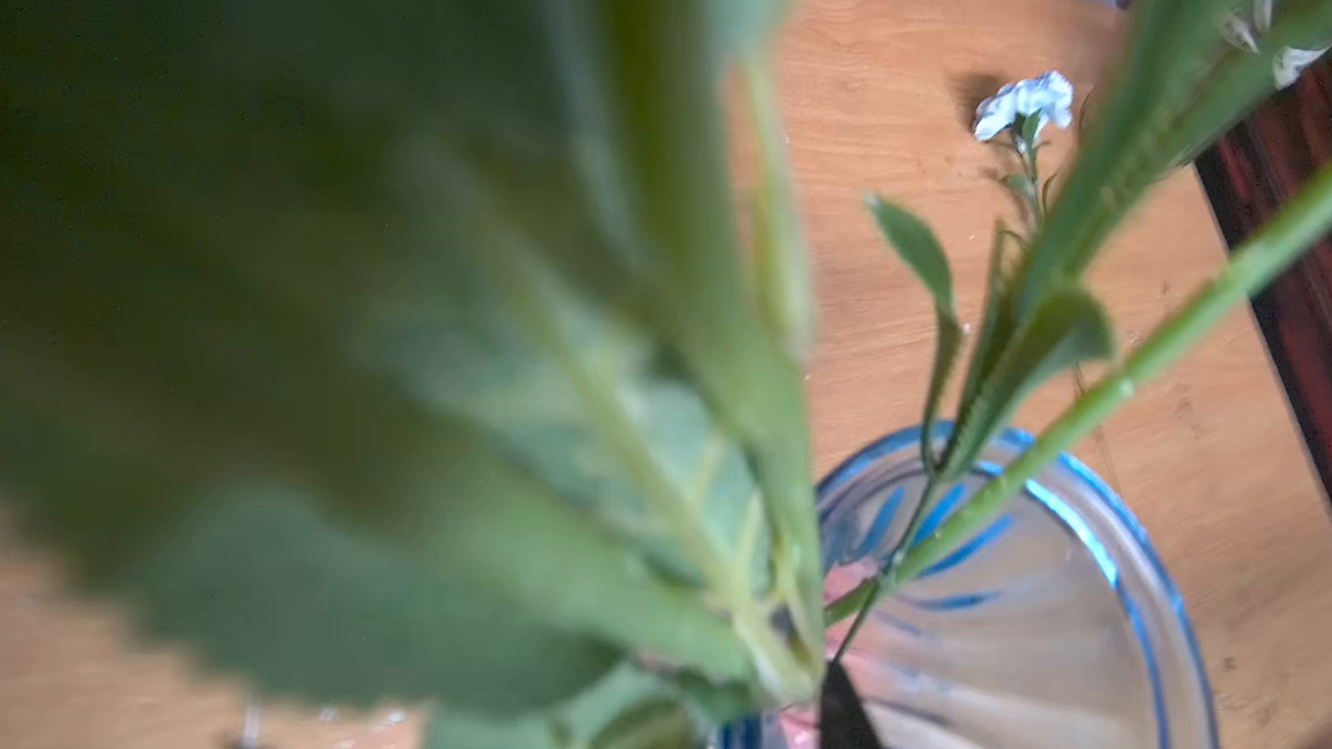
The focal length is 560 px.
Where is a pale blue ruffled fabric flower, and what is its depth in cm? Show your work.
Location: (1043, 93)
Edges: (976, 113), (1072, 96)
Size in the image = √((1072 − 976)² + (113 − 96)²) = 97 px
True size ≈ 7.3 cm
Distance from the camera = focal length × true size ÷ size in the image = 560 × 7.3 ÷ 97 = 42.1 cm
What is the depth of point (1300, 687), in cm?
44.4
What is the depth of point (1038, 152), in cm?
48.1
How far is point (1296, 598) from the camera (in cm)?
46.9
